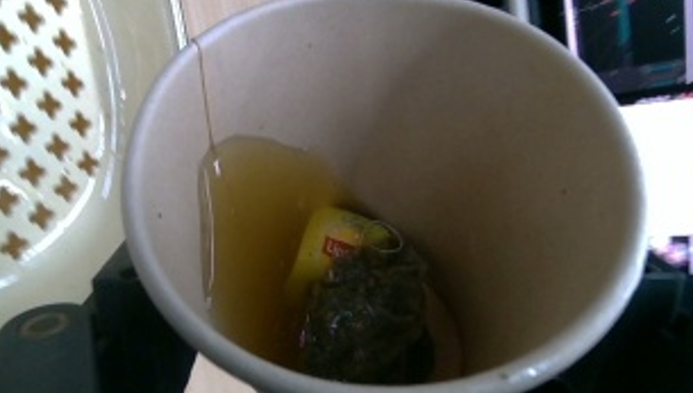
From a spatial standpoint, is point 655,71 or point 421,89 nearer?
point 421,89

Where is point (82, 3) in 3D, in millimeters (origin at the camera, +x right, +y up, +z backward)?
(-148, 108, -264)

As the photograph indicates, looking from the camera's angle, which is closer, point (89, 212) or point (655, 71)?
point (89, 212)

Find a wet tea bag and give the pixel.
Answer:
[364,310]

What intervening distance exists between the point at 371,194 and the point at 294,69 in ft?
0.180

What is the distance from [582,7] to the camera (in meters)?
1.696

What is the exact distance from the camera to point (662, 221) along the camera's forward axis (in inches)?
70.98

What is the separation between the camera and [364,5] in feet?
0.303

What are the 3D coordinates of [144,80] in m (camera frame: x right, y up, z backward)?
(-0.127, 0.073, -0.301)

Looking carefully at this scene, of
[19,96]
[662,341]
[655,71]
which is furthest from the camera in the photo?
[655,71]

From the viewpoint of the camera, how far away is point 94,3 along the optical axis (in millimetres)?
271

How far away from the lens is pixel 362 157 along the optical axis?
0.130 meters

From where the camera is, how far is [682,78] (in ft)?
5.511

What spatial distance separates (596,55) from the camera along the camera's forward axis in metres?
1.734

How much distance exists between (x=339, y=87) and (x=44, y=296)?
8.31 inches

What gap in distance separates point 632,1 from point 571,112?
1.909 meters

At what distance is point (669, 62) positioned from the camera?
66.04 inches

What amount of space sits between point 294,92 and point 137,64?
0.778 feet

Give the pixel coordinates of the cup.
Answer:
[382,219]
